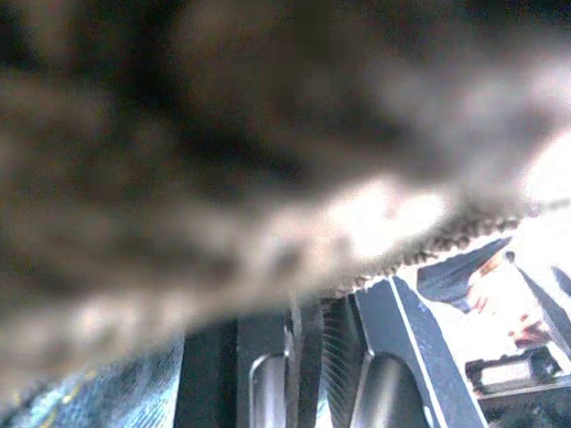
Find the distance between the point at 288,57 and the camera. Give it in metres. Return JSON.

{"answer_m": 0.06}

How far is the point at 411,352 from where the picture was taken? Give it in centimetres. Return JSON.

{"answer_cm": 6}

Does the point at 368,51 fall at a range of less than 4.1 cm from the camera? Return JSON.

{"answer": false}

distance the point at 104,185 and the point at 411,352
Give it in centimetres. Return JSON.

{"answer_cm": 5}

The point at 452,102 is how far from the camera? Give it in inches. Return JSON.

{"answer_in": 3}

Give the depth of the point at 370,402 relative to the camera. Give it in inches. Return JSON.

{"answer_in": 3}

